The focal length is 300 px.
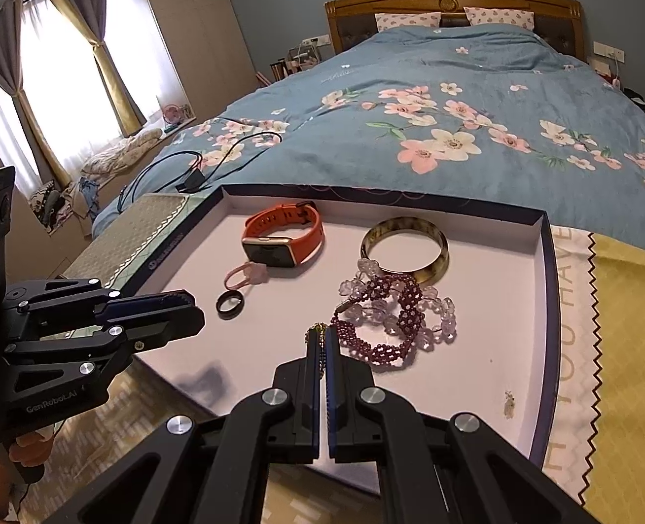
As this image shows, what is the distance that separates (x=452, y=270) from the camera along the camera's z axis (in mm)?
190

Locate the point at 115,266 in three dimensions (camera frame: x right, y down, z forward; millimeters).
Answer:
(-251, 6, 305)

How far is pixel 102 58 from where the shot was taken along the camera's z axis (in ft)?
4.877

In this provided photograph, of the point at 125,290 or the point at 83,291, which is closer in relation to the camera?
the point at 83,291

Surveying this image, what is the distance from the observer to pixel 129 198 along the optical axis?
0.802 metres

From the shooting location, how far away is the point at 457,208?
0.654 ft

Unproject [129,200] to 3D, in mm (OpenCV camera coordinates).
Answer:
(-604, -194, 798)

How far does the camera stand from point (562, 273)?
16.3 cm

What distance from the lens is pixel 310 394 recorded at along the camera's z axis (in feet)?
0.273

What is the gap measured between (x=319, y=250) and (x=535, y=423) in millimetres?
188

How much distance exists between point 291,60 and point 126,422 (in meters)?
2.631

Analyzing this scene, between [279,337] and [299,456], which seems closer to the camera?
[299,456]

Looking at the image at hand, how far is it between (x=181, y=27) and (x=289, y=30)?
910 mm

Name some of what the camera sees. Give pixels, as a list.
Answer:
- bead bracelets (392, 317)

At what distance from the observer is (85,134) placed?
5.486 ft

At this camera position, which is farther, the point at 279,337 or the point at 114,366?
the point at 279,337

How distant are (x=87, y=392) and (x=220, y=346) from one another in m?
0.107

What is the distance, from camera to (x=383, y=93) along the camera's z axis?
617mm
